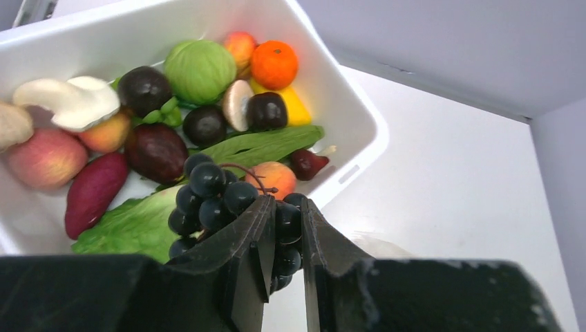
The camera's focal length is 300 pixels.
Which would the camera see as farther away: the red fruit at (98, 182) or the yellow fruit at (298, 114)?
yellow fruit
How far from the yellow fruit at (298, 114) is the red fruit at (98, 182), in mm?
293
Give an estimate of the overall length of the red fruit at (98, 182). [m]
0.108
